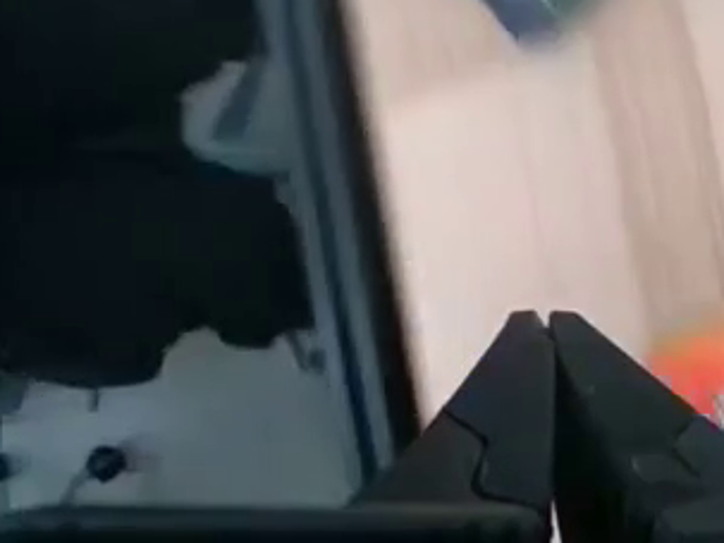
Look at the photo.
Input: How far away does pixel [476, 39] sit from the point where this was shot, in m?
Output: 0.204 m.
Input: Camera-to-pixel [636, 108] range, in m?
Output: 0.179 m.
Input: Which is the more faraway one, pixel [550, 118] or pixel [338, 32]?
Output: Pixel [338, 32].
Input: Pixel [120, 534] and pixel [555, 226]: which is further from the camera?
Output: Pixel [555, 226].
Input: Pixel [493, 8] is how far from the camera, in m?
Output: 0.196 m.
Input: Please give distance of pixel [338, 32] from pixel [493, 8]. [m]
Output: 0.054 m.
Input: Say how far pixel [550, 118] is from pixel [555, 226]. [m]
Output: 0.028 m.
